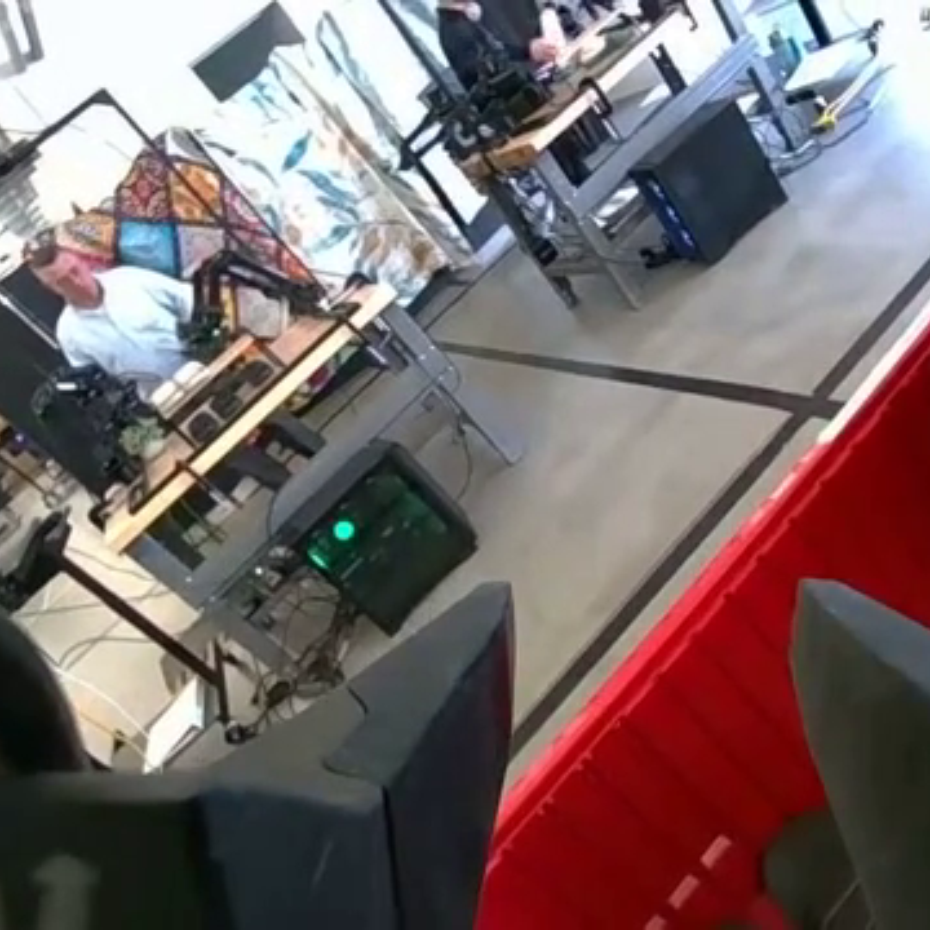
The remaining forward travel before the fingers are even with the bin at [647, 809] is 30.3 cm.
